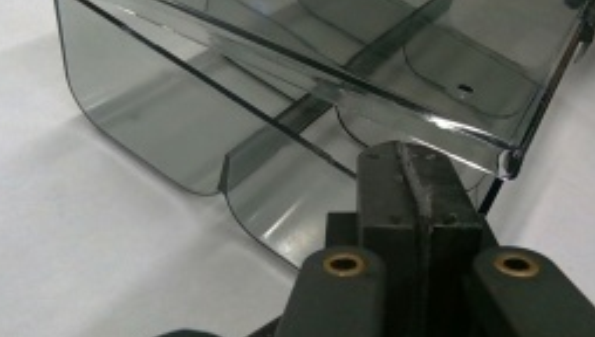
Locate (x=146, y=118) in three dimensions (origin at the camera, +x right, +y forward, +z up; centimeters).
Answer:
(-4.2, 14.7, 1.4)

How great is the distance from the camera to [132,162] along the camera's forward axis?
0.160 m

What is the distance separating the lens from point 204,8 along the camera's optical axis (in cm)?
14.3

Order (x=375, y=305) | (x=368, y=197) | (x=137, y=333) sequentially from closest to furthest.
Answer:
(x=375, y=305)
(x=368, y=197)
(x=137, y=333)

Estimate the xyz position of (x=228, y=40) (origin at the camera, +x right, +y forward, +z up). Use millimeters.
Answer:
(-17, 132, 32)

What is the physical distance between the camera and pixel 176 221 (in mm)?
148

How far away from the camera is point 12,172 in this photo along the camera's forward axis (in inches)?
5.84

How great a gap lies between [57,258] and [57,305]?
0.043 feet

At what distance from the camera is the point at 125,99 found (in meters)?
0.148

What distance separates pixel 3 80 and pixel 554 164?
20.8 centimetres

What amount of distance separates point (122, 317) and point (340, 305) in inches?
3.19

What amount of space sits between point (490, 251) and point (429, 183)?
0.018m

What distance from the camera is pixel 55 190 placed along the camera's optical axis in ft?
0.481

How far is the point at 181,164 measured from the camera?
0.489ft

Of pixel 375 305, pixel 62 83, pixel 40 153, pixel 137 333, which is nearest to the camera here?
pixel 375 305

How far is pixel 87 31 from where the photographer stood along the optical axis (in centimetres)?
14.0

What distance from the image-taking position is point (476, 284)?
68 mm

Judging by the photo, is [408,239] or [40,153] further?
[40,153]

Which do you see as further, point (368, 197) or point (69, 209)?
point (69, 209)

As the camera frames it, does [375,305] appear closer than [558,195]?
Yes

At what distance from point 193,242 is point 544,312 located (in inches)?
4.08

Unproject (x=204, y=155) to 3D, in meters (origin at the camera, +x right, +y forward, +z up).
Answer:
(-0.025, 0.141, 0.003)

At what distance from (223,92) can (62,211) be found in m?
0.058
